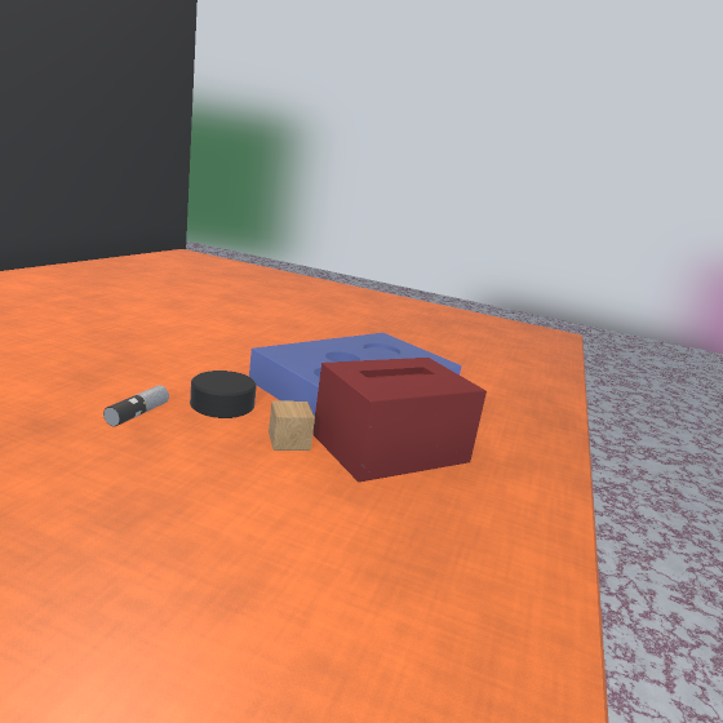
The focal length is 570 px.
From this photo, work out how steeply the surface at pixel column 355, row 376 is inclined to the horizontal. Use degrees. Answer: 1
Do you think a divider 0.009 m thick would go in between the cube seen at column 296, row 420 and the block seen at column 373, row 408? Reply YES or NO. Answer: NO.
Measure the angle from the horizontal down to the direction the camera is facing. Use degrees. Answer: 19
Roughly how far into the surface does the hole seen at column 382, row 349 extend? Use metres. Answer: 0.004
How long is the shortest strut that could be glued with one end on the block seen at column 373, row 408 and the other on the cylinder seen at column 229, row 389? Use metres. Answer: 0.054
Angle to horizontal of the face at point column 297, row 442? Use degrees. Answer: 90
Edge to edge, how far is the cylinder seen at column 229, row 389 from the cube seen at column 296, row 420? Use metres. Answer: 0.031
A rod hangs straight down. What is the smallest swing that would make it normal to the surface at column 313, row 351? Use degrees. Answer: 0
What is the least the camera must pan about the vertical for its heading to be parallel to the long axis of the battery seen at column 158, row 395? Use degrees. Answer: 18
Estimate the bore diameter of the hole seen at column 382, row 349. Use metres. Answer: 0.036
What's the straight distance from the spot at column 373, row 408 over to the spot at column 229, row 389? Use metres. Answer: 0.129
